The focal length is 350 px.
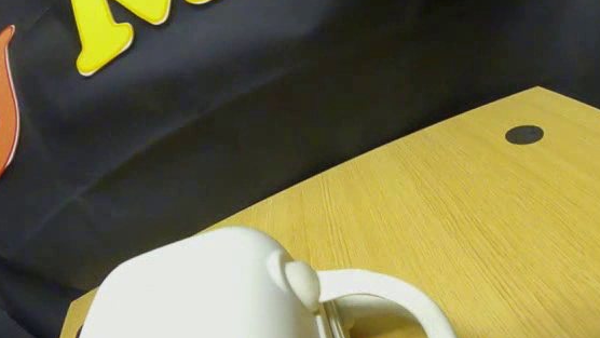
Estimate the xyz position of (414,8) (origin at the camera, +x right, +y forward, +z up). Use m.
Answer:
(0.128, 0.396, 0.248)

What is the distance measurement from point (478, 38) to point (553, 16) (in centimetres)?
13.9

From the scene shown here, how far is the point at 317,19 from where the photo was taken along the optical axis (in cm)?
40.6

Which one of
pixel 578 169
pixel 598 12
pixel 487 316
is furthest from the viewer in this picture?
pixel 598 12

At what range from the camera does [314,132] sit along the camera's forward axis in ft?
1.559

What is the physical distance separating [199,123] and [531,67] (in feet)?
1.636

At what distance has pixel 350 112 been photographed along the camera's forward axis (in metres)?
0.464

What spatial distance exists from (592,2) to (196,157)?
0.672 m

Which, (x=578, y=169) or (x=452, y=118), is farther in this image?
(x=452, y=118)

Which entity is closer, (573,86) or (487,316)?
(487,316)

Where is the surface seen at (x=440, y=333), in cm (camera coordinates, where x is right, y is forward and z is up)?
(6.3, 13.9, -9.2)

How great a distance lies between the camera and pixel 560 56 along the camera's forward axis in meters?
0.404

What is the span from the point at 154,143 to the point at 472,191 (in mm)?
432

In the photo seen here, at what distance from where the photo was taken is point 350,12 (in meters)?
0.401

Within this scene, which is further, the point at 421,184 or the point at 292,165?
the point at 292,165

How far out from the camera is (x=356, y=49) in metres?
0.423

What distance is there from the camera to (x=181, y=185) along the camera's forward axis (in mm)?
501

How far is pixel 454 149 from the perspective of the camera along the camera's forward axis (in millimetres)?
423

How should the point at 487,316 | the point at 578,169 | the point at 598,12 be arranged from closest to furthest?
the point at 487,316 < the point at 578,169 < the point at 598,12

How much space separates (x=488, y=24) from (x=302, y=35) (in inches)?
10.20

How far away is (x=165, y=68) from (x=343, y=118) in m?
0.268

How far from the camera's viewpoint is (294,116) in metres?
0.463

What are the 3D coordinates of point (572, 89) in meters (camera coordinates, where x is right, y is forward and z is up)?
(0.433, 0.427, 0.175)
